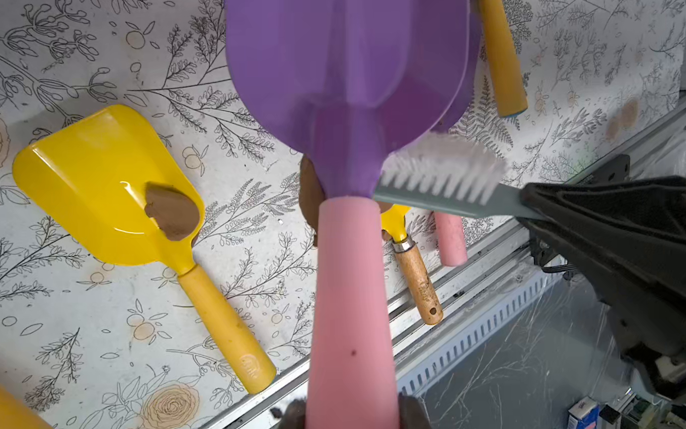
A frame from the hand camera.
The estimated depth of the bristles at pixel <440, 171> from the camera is 0.133 m.
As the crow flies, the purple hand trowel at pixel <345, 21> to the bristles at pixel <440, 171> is 0.062 m.
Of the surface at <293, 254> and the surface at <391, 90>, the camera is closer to the surface at <391, 90>.
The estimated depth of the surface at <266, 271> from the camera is 0.269 m.
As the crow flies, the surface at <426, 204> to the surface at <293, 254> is 0.160 m.
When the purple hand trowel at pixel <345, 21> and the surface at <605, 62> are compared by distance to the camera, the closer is the purple hand trowel at pixel <345, 21>.
